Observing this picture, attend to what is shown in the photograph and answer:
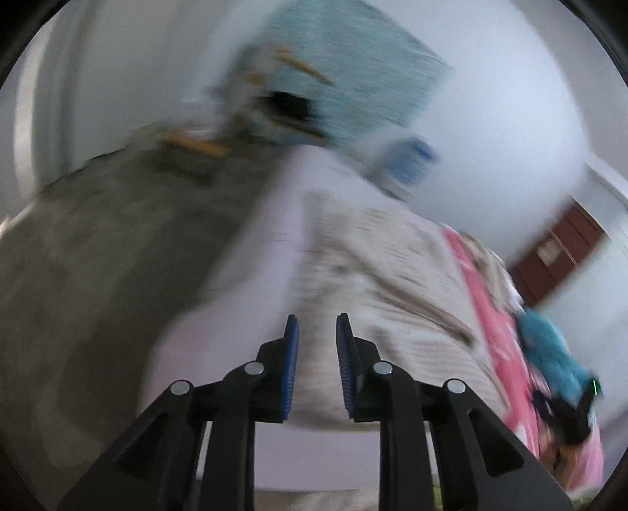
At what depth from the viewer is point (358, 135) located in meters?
1.641

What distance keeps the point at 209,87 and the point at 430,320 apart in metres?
1.695

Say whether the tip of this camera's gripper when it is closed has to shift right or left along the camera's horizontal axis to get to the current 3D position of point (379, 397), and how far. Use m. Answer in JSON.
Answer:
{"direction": "right", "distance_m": 0.022}

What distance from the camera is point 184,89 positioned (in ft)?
3.104

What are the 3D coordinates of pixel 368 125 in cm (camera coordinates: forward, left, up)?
(158.0, -41.4, 105.2)

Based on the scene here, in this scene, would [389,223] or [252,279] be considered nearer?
[252,279]

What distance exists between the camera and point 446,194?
1.859m

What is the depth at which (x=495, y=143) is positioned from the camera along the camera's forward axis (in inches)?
57.56

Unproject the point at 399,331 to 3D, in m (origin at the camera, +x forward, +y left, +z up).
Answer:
(0.300, -0.115, -0.090)

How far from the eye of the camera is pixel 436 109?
54.75 inches

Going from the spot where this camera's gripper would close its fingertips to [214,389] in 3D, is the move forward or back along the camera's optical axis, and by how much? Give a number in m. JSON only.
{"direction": "back", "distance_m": 0.062}

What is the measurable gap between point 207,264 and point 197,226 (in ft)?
0.595

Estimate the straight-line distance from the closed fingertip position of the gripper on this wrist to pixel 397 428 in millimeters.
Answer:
82

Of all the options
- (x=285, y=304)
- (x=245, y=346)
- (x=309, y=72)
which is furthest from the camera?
(x=309, y=72)

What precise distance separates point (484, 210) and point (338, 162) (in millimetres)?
2027

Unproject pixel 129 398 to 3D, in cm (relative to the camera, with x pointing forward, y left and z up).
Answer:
(38.9, 45.0, -32.6)

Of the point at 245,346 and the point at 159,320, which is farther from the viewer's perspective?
the point at 159,320

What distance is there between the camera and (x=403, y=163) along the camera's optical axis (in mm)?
1632

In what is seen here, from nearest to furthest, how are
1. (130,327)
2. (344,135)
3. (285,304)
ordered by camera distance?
(285,304)
(130,327)
(344,135)

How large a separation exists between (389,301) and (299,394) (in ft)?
0.631

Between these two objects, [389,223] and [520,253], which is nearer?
[389,223]

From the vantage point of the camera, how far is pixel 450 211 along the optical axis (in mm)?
1963

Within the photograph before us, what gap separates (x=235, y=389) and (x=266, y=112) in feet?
3.918

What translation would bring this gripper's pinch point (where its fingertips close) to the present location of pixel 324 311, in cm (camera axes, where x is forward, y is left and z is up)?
(13.7, -1.1, -1.8)

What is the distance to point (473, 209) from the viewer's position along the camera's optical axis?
1912 millimetres

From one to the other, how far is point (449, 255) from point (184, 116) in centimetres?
143.4

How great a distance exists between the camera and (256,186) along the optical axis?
4.085ft
